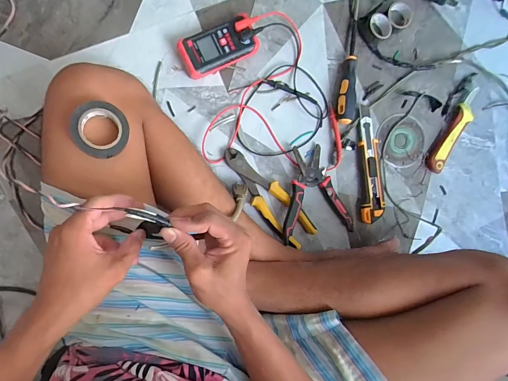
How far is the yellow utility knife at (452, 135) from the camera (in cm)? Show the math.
Opposite edges: (479, 88), (429, 170)
Physical size parallel to the image plane ≈ 16.9 cm
Size in the image = √((479 - 429)² + (170 - 88)²) = 96 px
Focal length ≈ 320 px
Distance = focal length × physical size / size in the image = 320 × 16.9 / 96 = 56.3 cm
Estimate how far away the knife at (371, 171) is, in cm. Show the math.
Opposite edges: (367, 107), (371, 223)
Physical size parallel to the image plane ≈ 19.8 cm
Size in the image = √((371 - 367)² + (223 - 107)²) = 116 px
Distance = focal length × physical size / size in the image = 320 × 19.8 / 116 = 54.6 cm
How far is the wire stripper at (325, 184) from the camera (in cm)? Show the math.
Opposite edges: (318, 144), (285, 244)
Physical size parallel to the image plane ≈ 17.5 cm
Size in the image = √((318 - 285)² + (244 - 144)²) = 105 px
Distance = focal length × physical size / size in the image = 320 × 17.5 / 105 = 53.3 cm
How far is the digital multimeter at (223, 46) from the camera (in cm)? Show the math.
Opposite edges: (182, 62), (255, 31)
Physical size parallel to the image plane ≈ 12.5 cm
Size in the image = √((255 - 182)² + (62 - 31)²) = 79 px
Distance = focal length × physical size / size in the image = 320 × 12.5 / 79 = 50.6 cm
